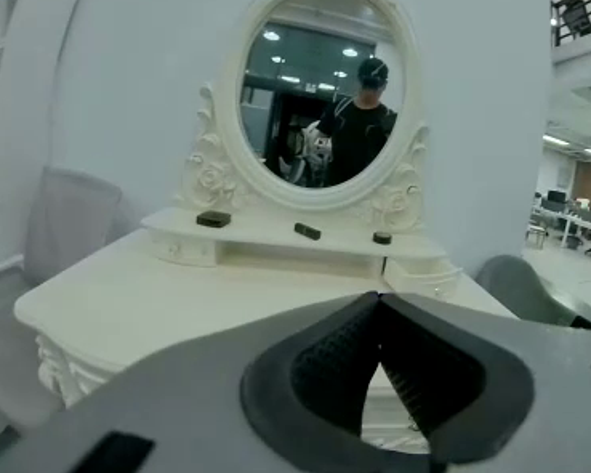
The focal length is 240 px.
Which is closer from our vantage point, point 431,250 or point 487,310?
point 487,310

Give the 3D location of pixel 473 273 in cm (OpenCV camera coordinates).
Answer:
(60.3, 16.2, 70.9)

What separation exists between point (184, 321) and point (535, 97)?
3.869 ft

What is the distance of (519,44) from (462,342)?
3.333 ft

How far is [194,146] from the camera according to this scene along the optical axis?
2.017 feet

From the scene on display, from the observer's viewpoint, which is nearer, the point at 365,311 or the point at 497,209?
the point at 365,311

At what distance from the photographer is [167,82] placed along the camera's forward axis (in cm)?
57.6

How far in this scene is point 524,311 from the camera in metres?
0.617

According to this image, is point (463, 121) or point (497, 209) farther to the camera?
point (497, 209)

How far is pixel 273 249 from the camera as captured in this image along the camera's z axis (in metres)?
0.664

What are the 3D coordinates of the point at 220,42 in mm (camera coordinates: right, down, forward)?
(-233, -483, 523)

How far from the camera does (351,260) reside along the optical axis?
2.081 ft

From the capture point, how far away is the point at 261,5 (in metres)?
0.466

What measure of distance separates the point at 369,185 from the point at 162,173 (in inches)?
22.41

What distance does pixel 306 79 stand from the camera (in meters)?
0.564

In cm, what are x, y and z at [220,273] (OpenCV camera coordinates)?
(-17.2, 8.6, 58.5)

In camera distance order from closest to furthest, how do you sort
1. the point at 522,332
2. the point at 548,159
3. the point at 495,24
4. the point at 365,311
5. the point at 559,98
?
1. the point at 522,332
2. the point at 365,311
3. the point at 495,24
4. the point at 559,98
5. the point at 548,159

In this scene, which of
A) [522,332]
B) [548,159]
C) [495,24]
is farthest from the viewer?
[548,159]

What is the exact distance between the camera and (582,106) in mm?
1550

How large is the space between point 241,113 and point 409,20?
0.532 metres

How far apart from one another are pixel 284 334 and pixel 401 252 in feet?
1.728

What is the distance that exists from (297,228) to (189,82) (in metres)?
0.479

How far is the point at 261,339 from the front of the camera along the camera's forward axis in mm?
84
